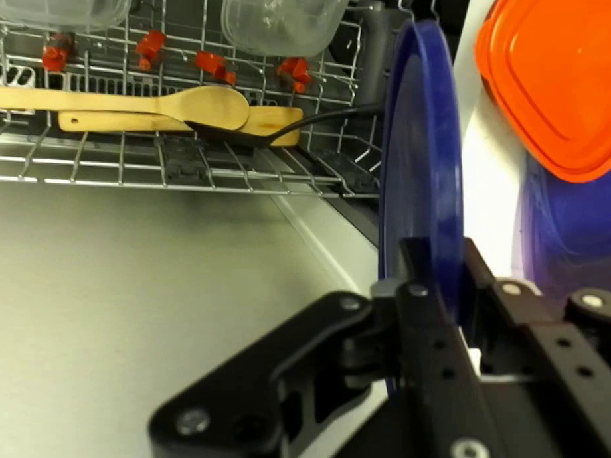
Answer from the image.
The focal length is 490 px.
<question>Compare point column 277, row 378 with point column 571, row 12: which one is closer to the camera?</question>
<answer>Point column 277, row 378</answer>
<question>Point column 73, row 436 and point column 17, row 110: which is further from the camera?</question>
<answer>Point column 17, row 110</answer>
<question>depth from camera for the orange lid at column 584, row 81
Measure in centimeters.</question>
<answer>~33.2 cm</answer>
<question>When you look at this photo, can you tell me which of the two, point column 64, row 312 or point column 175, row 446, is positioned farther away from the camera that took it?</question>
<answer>Point column 64, row 312</answer>
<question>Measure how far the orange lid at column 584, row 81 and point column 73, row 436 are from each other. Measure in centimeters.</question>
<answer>~45.6 cm</answer>
